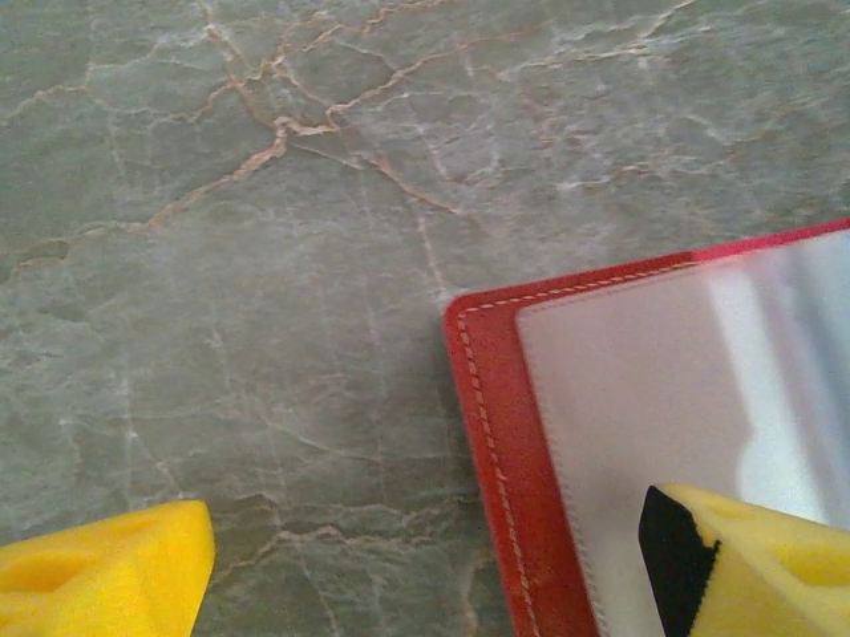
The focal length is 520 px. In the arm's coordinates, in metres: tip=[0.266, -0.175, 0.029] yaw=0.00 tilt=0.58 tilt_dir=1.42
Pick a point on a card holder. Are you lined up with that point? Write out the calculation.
Card holder: pixel (485, 438)
Going straight down, the gripper lands at: (417, 490)
Offset right in the picture ≈ 0.014 m
Offset up in the picture ≈ 0.011 m
Picture right, in the arm's axes = (cos(yaw), sin(yaw)) = (cos(0.00), sin(0.00)) = (1.000, 0.000)
Picture up, in the arm's axes = (-sin(yaw), cos(yaw)) = (0.000, 1.000)
Move = offset right × picture right + offset up × picture up = 0.014 × (1.000, 0.000) + 0.011 × (0.000, 1.000) = (0.014, 0.011) m
Goal = tip + move = (0.266, -0.175) + (0.014, 0.011) = (0.280, -0.164) m
Distance to move = √(0.014² + 0.011²) = 0.018 m
Lined up (within 0.02 m)? 0.018 < 0.02, so yes
